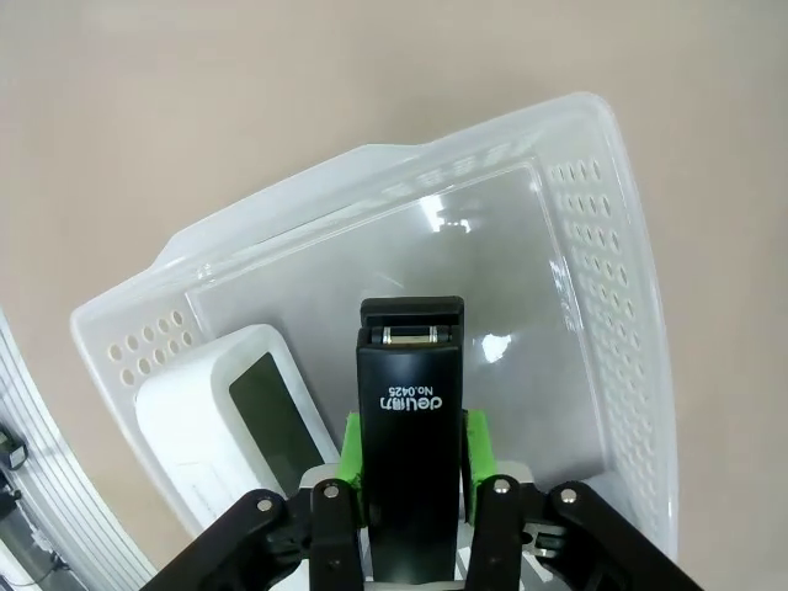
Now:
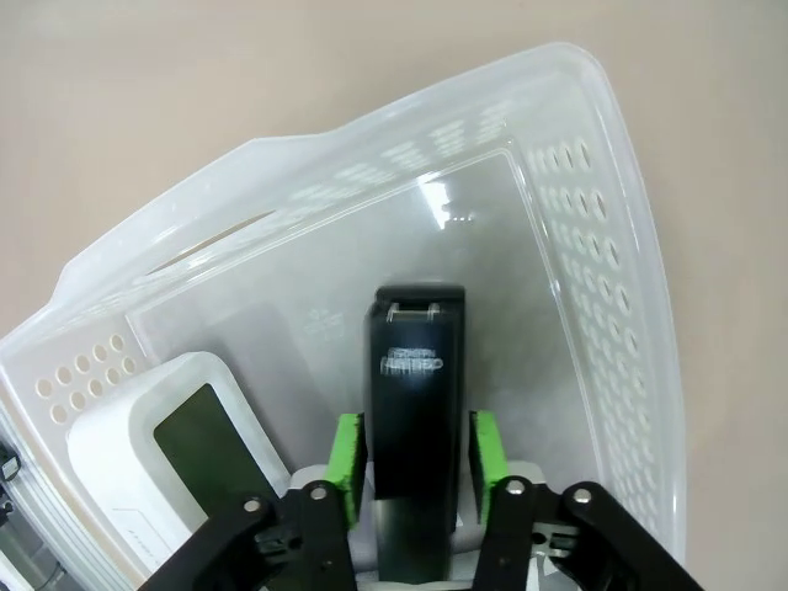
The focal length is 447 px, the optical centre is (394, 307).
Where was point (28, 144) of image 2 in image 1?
[86, 133]
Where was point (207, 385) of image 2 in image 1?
[268, 354]
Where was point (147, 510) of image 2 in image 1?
[215, 461]
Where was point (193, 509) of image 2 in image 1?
[259, 459]
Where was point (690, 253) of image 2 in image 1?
[674, 250]
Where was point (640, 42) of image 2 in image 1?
[639, 77]
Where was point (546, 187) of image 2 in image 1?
[560, 194]
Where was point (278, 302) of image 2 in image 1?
[332, 283]
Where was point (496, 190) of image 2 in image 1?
[519, 195]
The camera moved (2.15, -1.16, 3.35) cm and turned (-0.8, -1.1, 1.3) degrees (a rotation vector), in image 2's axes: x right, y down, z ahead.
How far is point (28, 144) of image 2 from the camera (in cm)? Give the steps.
In image 1: (86, 133)
Lens distortion: too large to triangulate
Depth ≈ 17.6 cm
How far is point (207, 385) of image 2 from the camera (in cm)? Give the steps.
In image 1: (268, 354)
Lens distortion: too large to triangulate
Depth ≈ 16.9 cm
